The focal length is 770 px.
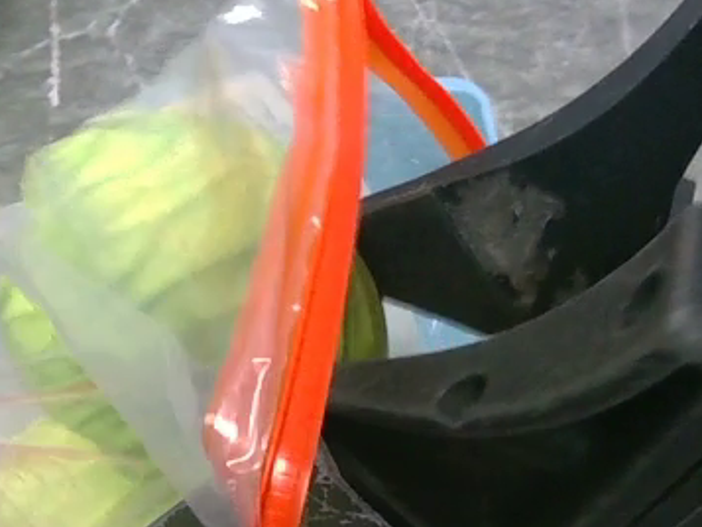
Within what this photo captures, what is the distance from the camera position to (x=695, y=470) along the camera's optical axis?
0.09 meters

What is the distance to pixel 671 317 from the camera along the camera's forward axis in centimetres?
7.9

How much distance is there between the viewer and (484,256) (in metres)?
0.18

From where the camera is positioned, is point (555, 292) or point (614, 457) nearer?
point (614, 457)

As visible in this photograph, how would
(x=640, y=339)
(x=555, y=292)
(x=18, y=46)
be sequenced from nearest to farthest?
(x=640, y=339) < (x=555, y=292) < (x=18, y=46)

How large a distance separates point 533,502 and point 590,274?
0.218 feet

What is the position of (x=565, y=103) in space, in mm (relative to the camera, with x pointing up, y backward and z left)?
(118, -594, -159)

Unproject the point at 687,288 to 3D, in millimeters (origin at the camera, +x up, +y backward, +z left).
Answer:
(-3, -80, -34)

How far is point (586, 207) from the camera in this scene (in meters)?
0.17

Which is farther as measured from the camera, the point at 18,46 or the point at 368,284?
the point at 18,46

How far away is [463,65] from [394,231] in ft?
1.46

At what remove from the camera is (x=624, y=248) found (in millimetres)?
169

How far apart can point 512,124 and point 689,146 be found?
43.6cm

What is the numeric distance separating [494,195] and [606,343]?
0.08 meters

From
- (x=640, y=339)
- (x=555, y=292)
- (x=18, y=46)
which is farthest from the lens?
(x=18, y=46)

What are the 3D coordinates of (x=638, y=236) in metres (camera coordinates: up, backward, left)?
(0.005, -0.166, -0.061)

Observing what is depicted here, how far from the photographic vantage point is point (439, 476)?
0.14m

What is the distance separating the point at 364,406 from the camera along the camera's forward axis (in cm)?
12.8

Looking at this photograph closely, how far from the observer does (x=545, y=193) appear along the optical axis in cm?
16.5

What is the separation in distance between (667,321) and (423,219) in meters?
0.10

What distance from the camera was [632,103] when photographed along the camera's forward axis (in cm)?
14.8
